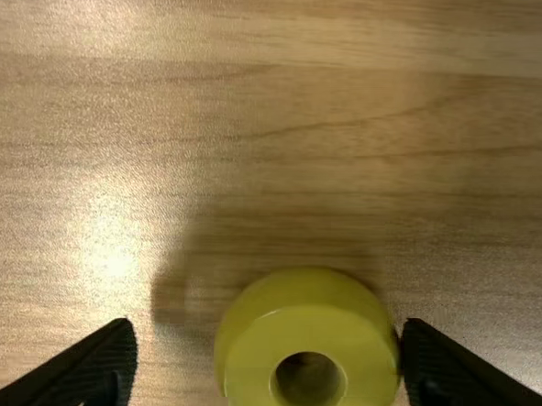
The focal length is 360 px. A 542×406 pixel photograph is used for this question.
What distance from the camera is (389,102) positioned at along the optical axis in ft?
0.294

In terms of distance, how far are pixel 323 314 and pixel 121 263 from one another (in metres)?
0.058

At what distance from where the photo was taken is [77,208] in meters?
0.097

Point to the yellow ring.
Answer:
(245,356)

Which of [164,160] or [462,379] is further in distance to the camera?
[164,160]

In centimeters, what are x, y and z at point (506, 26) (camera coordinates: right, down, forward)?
(5.6, -4.3, 8.6)

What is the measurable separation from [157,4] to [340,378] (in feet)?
0.336

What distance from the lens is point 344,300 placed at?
3.31 inches

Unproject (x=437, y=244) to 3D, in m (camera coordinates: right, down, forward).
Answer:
(0.045, 0.011, 0.097)

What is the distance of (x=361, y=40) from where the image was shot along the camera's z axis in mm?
87

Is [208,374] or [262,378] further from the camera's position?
[208,374]

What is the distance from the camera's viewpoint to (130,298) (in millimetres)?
102

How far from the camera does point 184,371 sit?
10.7cm

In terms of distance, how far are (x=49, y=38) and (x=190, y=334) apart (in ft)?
0.288

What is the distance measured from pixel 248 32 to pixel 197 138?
0.029m

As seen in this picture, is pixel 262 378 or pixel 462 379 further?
pixel 262 378

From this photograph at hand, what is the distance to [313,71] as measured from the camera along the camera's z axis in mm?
89

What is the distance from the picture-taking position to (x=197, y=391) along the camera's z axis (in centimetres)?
10.8
